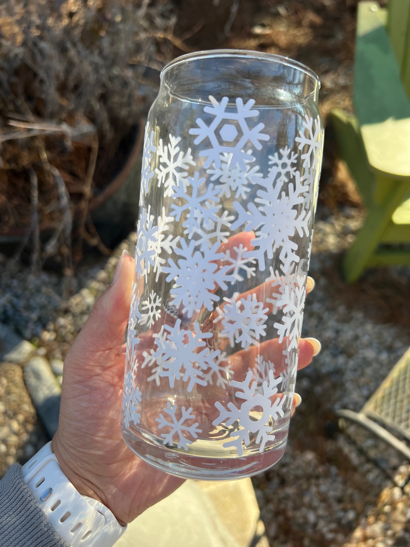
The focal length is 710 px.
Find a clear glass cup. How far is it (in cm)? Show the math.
Location: (223, 263)
Opposite edges: (200, 476), (243, 53)
Apparent size = √((243 − 200)² + (476 − 53)²) = 425 px
Physical size ≈ 15.5 cm
Distance = focal length × physical size / apparent size = 710 × 15.5 / 425 = 25.9 cm
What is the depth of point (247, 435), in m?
0.26
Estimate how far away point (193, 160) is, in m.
0.25
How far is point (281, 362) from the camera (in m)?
0.27
